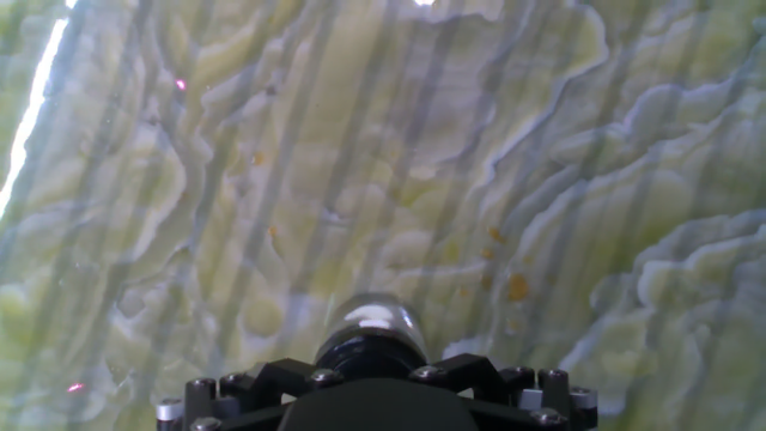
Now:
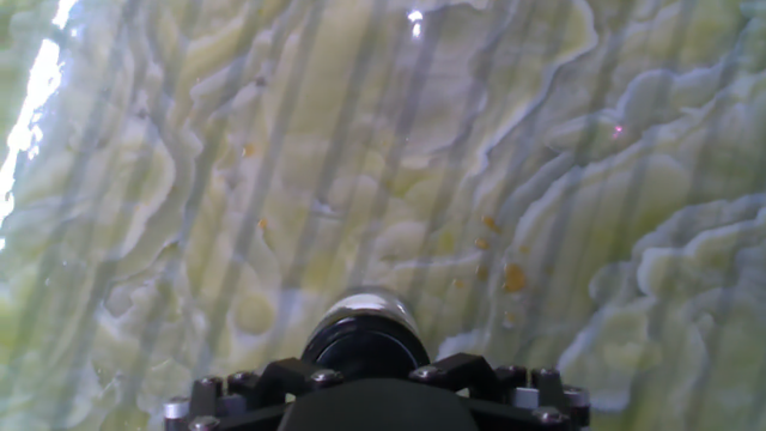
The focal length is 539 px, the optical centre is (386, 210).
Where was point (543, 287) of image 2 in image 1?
[545, 297]
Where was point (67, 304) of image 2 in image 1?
[81, 306]
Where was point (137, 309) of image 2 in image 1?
[149, 311]
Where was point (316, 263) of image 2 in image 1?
[324, 270]
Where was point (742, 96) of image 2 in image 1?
[750, 112]
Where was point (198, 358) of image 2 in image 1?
[208, 359]
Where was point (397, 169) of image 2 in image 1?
[405, 179]
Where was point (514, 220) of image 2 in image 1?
[518, 232]
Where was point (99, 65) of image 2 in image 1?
[110, 70]
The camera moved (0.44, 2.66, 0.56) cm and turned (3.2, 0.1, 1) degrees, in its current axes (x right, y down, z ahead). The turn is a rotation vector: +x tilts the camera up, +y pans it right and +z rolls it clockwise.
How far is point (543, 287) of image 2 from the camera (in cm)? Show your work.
Same point in image 1: (545, 297)
Lens distortion: small
Corrected for the turn = (545, 297) rotated by (-3.2, -0.1, -1) degrees = (547, 325)
Parallax in y = 325 − 287 = 38 px
Pixels from centre = 325 − 210 = 115 px
Depth = (focal length × move down − pixels from centre × move ahead) / parallax = (539 × 2.66 − 115 × 0.56) / 38 = (1433.74 − 64.4) / 38 = 1369.34 / 38 = 36.0 cm
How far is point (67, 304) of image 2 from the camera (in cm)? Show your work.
Same point in image 1: (81, 306)
Lens distortion: small
Corrected for the turn = (81, 306) rotated by (-3.2, -0.1, -1) degrees = (78, 343)
Parallax in y = 343 − 304 = 39 px
Pixels from centre = 343 − 210 = 133 px
Depth = (focal length × move down − pixels from centre × move ahead) / parallax = (539 × 2.66 − 133 × 0.56) / 39 = (1433.74 − 74.48) / 39 = 1359.26 / 39 = 34.9 cm
